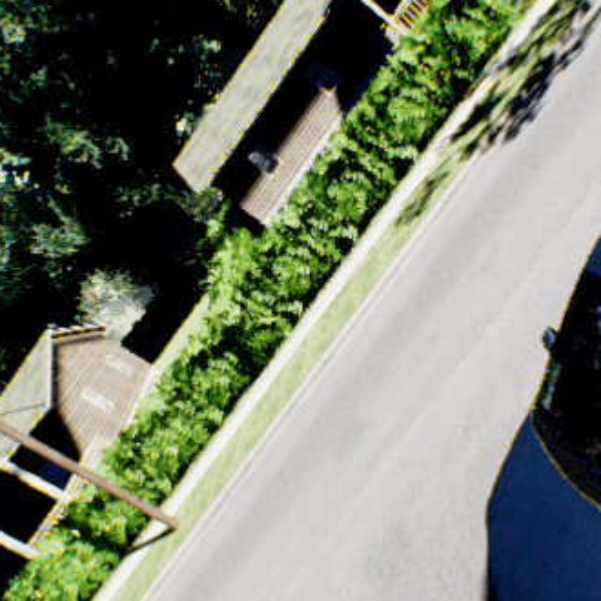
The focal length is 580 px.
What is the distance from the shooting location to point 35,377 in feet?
89.2

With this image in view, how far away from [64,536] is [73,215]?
97.0ft

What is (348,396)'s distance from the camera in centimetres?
987

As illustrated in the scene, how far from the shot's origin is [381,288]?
11.7m

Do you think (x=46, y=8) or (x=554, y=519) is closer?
(x=554, y=519)

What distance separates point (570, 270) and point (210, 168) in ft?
78.6

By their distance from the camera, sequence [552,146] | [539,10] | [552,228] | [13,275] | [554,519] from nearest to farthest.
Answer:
1. [554,519]
2. [552,228]
3. [552,146]
4. [539,10]
5. [13,275]

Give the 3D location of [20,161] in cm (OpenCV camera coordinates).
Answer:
(-2046, -1030, 4274)

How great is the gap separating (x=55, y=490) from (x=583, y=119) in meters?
20.2

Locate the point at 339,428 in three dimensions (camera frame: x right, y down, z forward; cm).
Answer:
(63, 204, 939)

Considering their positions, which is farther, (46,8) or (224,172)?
(46,8)

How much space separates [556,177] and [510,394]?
3.59 meters

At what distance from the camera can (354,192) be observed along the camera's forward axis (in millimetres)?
14956

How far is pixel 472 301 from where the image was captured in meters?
8.06

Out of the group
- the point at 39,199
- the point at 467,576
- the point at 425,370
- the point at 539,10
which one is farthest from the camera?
the point at 39,199

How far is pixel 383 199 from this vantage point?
15012mm

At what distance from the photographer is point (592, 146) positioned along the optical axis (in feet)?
25.3

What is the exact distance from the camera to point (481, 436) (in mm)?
6168

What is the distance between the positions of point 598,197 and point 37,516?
89.0ft

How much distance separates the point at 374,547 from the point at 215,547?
535 centimetres

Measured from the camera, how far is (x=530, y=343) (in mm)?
6365

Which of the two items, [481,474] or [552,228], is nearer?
[481,474]

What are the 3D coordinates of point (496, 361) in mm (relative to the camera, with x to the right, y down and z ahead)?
(2268, 692, 6729)
